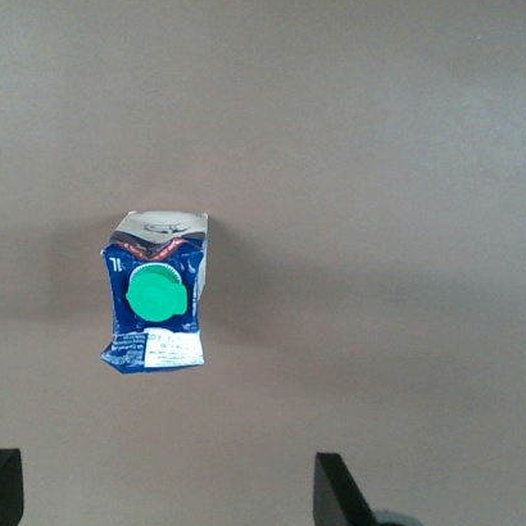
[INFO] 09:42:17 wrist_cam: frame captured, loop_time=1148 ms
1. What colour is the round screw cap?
Bright green
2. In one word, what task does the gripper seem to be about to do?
Grasping
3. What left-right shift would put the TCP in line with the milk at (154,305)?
For the fingers to line up with the milk at (154,305), the hand should shift 0.020m left.
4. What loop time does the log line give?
1148 ms
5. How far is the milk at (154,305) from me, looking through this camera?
The milk at (154,305) lies at roughly 0.311m from the camera.
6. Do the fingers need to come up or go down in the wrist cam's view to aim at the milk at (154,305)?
For the fingers to point right at the milk at (154,305), the wrist-cam view says move up.
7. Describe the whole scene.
A small blue and white carton with a green cap sits on a plain, greyish-beige surface. Soft shadows spread out on both sides of it. Two dark gripper fingers poke in at the bottom edge of the picture.
